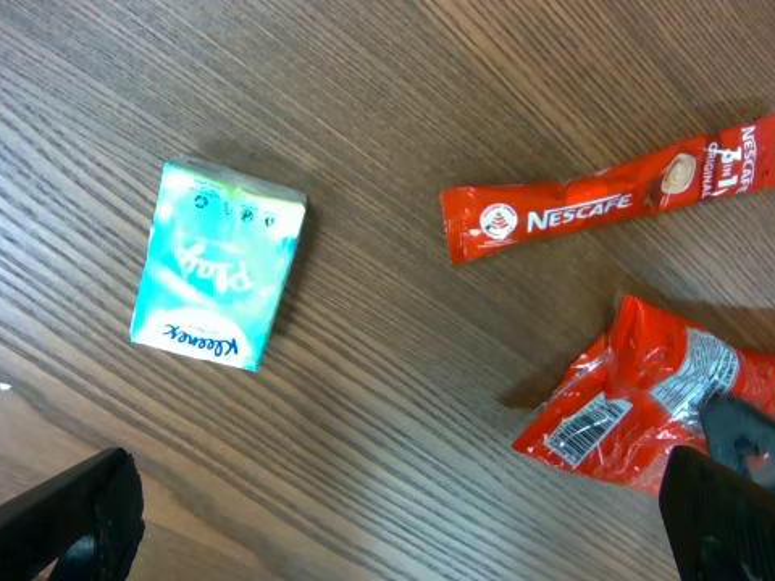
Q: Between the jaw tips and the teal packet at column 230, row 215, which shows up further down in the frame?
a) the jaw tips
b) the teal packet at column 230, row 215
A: a
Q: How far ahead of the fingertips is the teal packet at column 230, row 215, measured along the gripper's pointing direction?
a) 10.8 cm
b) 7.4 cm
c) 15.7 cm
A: a
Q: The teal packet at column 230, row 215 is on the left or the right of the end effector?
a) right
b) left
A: b
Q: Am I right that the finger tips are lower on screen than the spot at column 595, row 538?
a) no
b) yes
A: a
